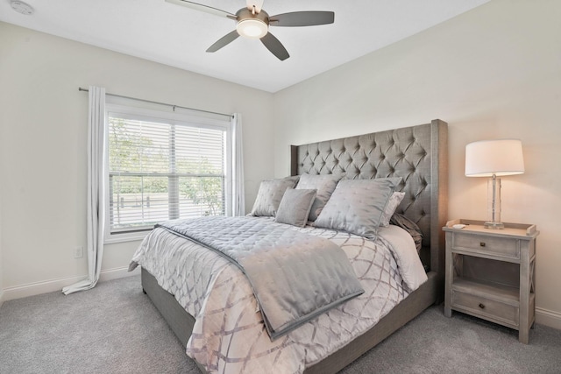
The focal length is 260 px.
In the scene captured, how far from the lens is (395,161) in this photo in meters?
2.68

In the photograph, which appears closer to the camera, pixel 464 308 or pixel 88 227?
pixel 464 308

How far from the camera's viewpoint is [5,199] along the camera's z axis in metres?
2.53

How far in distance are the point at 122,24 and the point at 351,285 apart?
10.2 ft

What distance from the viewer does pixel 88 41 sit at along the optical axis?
113 inches

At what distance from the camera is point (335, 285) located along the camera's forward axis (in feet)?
4.73

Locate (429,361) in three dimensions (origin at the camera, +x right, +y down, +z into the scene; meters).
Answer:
(0.93, 1.09, 1.61)

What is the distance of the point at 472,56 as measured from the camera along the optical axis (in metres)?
2.32

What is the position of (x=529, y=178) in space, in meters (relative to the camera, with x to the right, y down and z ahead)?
(1.99, -0.07, 2.07)

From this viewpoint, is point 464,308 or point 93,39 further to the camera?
point 93,39

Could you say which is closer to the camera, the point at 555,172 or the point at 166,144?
the point at 555,172

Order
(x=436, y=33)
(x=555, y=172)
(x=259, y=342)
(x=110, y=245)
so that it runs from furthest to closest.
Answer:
(x=110, y=245) → (x=436, y=33) → (x=555, y=172) → (x=259, y=342)

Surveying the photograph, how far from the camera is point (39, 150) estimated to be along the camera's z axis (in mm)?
2670

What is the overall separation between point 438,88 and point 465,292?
1864mm

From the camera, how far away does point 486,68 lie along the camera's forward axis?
88.4 inches

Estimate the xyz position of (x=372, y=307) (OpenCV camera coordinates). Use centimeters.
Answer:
(59, 77, 164)

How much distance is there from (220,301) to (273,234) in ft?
2.29

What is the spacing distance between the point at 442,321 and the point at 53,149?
4051 mm

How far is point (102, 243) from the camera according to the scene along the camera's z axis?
291 cm

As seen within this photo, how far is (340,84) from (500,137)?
189 cm

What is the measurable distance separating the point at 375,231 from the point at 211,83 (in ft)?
10.4

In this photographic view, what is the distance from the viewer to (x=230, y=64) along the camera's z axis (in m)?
3.37

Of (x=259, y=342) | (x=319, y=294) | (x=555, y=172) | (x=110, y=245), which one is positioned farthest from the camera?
(x=110, y=245)
